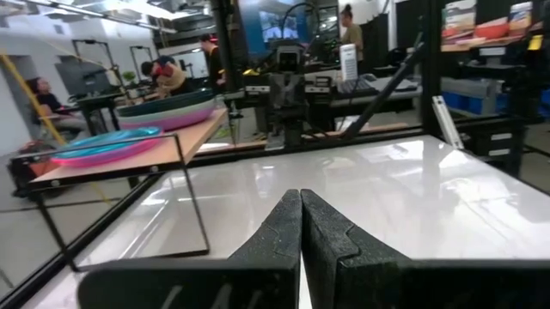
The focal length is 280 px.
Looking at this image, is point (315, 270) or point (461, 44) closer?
point (315, 270)

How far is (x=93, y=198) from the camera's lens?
286.9cm

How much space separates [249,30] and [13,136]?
532.2cm

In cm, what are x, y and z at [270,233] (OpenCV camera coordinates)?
(-0.2, 1.9, 7.0)

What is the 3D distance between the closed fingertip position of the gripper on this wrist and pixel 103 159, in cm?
35.8

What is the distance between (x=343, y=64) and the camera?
2504 millimetres

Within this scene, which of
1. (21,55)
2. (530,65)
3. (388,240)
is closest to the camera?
(388,240)

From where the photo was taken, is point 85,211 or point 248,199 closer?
point 248,199

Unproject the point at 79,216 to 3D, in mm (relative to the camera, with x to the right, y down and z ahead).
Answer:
(-1818, 544, 2531)

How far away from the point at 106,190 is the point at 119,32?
251.9cm

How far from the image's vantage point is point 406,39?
3.104 metres

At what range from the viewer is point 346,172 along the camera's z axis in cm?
58.3

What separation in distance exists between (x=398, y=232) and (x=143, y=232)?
16.11 inches

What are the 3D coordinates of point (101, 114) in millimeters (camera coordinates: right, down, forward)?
(-2308, -566, 3631)

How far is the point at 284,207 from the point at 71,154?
1.295 ft

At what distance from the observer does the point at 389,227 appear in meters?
0.388

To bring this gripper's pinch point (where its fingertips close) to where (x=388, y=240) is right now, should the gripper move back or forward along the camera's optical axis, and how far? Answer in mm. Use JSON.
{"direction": "forward", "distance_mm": 251}

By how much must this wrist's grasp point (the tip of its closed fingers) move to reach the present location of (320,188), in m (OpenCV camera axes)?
(0.073, 0.040, 0.424)

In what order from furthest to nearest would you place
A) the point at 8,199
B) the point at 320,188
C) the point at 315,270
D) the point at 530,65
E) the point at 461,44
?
the point at 8,199, the point at 461,44, the point at 530,65, the point at 320,188, the point at 315,270

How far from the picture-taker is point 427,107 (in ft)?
2.289

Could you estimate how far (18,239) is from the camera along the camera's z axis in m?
2.298

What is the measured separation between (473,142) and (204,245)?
0.695 metres

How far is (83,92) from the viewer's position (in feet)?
11.799

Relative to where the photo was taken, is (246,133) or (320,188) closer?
(320,188)

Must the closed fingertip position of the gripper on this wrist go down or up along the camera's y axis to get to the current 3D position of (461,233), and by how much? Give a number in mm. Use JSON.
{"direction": "down", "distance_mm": 77}

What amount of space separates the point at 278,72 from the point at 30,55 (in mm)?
5005

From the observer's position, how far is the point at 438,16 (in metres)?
0.632
